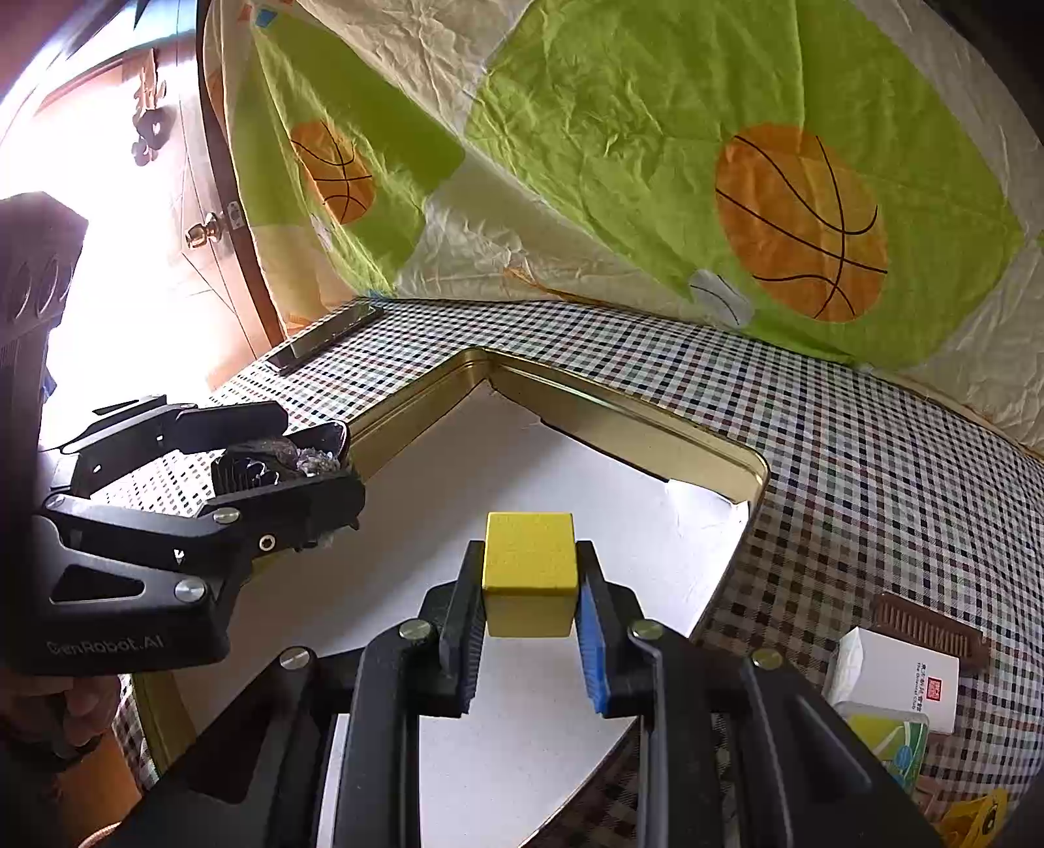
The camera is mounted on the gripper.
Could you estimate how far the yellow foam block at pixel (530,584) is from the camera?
Estimated at 9.7 cm.

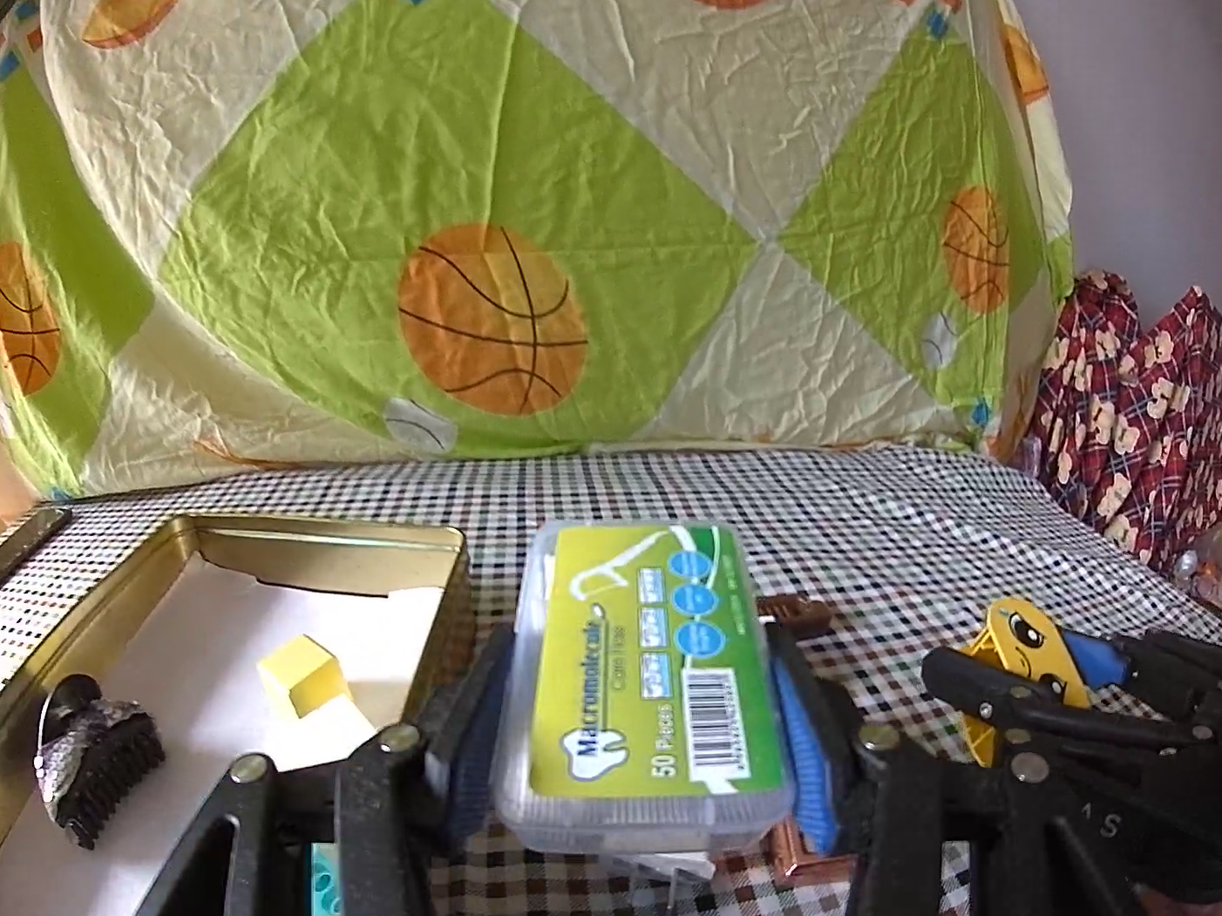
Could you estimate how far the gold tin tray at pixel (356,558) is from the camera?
Estimated at 25.3 cm.

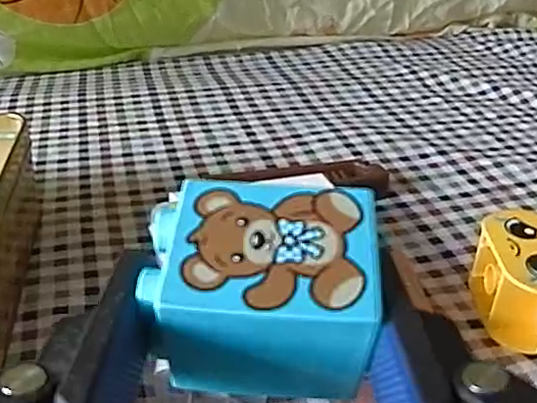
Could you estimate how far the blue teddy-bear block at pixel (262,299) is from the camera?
Estimated at 9.6 cm.

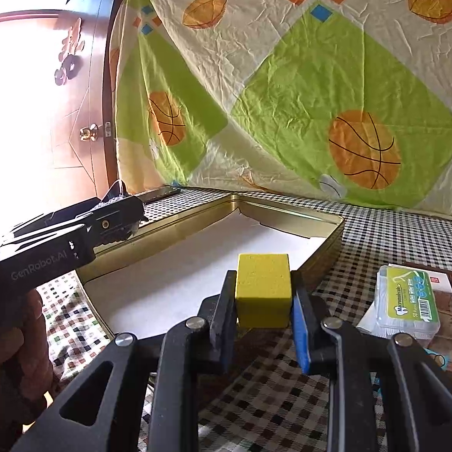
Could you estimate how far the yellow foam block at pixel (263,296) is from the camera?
Estimated at 9.6 cm.

